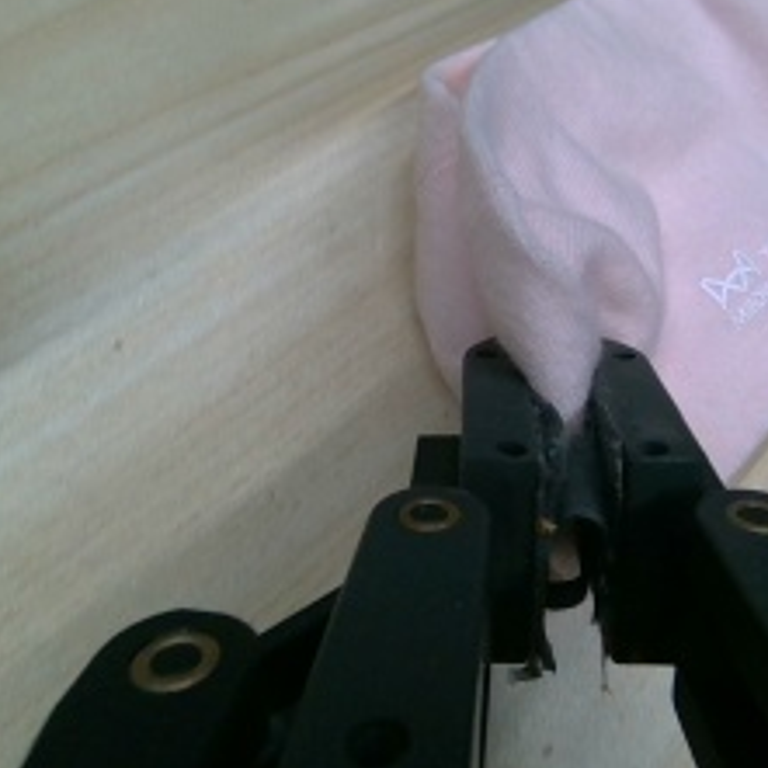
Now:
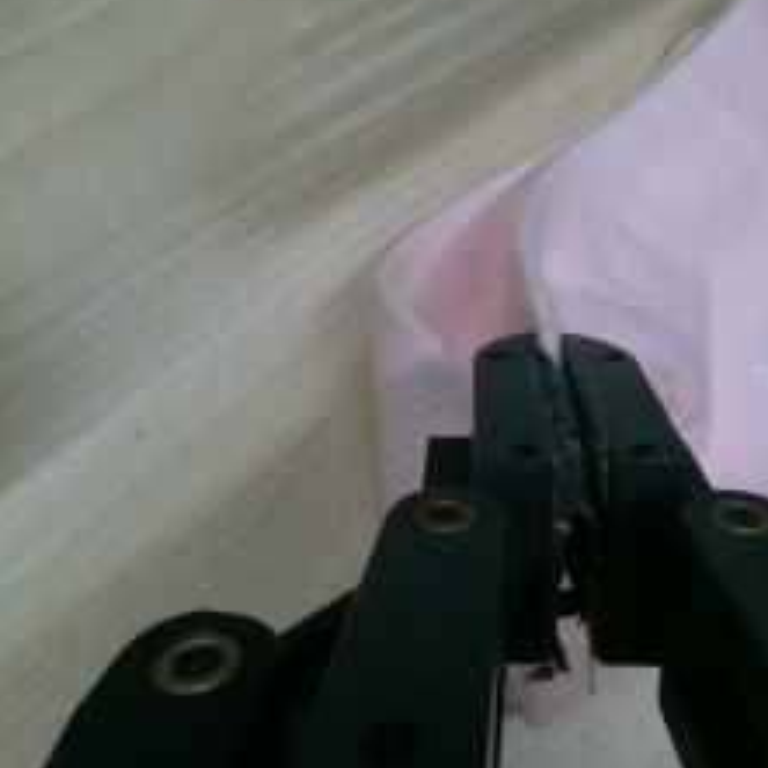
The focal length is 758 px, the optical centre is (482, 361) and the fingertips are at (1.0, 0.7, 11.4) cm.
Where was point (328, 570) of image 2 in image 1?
[323, 506]
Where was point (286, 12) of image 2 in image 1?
out of view
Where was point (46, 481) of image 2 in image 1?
[10, 390]
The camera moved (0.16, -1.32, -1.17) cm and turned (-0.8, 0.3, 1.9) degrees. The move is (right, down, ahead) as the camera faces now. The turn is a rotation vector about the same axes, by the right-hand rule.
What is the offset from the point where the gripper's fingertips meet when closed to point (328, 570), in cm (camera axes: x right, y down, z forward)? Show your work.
Same point in image 1: (323, 506)
Lens distortion: small
With the camera's turn undone = (323, 506) rotated by (0.8, -0.3, -1.9) degrees = (324, 500)
Shift in y = 500 - 570 = -70 px
Pixels from centre = 500 - 361 = 139 px
Depth = (focal length * move down - pixels from centre * move ahead) / shift = (758 * (-1.32) - 139 * (-1.17)) / (-70) = (-1000.56 - (-162.63)) / (-70) = -837.93 / (-70) = 12.0 cm
Right of the camera = (x - centre x) * depth / focal length = (328 - 482) * 12.0 / 758 = -2.4 cm
Down from the camera = (y - centre y) * depth / focal length = (570 - 361) * 12.0 / 758 = 3.3 cm
Offset = (right, down, depth) - fingertips = (-2.4, 3.3, 12.0) - (1.0, 0.7, 11.4) = (-3.4, 2.6, 0.6) cm
Is that point where the fingertips would close? no
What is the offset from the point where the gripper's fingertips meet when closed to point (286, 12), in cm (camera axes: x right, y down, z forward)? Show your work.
Same point in image 1: out of view, so can't triangulate
Depth ~ 15.1 cm
Right of the camera = (x - centre x) * depth / focal length = (286 - 482) * 15.1 / 758 = -3.9 cm
Down from the camera = (y - centre y) * depth / focal length = (12 - 361) * 15.1 / 758 = -7.0 cm
Offset = (right, down, depth) - fingertips = (-3.9, -7.0, 15.1) - (1.0, 0.7, 11.4) = (-4.9, -7.7, 3.7) cm
Is that point where the fingertips would close? no
